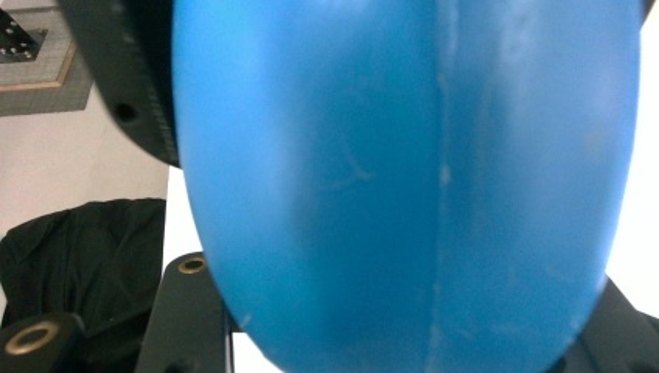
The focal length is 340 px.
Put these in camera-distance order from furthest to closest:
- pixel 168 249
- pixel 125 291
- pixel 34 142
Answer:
pixel 34 142, pixel 125 291, pixel 168 249

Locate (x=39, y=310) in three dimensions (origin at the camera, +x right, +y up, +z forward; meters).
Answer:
(-0.287, -0.123, 0.333)

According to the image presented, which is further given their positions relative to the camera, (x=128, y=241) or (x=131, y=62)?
(x=128, y=241)

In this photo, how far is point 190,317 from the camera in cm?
6.7

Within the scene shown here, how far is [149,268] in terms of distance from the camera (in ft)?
1.191

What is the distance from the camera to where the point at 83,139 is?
129.2 centimetres

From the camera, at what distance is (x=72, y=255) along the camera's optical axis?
1.178 feet

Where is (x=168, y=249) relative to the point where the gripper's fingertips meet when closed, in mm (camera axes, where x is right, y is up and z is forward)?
(-132, -42, 147)

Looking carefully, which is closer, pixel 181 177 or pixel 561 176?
pixel 561 176

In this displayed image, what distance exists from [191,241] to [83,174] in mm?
1234

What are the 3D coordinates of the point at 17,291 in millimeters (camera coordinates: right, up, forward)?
(-308, -105, 333)

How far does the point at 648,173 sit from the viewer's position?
0.277 metres

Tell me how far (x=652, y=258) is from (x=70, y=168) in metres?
1.541

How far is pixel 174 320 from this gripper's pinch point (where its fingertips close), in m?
0.064

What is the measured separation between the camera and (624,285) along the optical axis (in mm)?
237

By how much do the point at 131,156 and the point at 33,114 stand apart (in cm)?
51.5

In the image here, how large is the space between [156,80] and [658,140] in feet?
1.295

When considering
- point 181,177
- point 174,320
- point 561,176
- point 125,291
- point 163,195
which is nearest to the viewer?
point 561,176

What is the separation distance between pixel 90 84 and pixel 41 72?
27.1cm

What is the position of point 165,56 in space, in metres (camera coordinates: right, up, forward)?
(-0.023, 0.018, 0.047)

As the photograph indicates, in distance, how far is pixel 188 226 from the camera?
26.9 cm

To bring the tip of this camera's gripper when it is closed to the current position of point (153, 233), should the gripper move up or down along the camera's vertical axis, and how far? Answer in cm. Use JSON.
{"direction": "down", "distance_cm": 4.8}

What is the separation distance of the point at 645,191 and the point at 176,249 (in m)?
0.375

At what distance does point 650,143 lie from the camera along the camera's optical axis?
29.1 cm

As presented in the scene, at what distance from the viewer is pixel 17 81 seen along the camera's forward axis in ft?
4.774

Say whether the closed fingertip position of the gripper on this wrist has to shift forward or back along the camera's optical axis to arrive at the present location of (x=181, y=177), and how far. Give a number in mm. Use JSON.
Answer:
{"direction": "forward", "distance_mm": 179}

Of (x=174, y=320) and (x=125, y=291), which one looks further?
(x=125, y=291)
